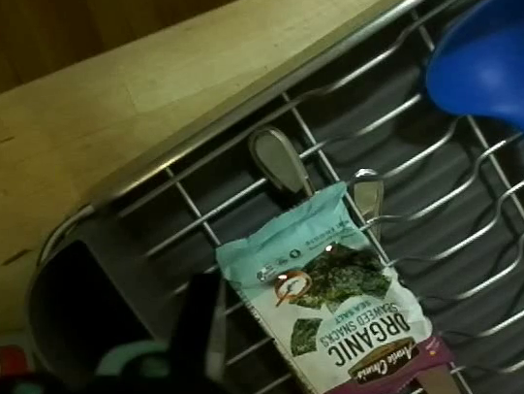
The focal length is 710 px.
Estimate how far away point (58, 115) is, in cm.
48.3
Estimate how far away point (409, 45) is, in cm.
44.2
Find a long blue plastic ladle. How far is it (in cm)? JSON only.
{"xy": [489, 63], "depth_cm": 42.0}
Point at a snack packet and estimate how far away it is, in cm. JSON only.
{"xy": [330, 301], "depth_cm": 41.6}
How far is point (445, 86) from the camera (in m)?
0.41
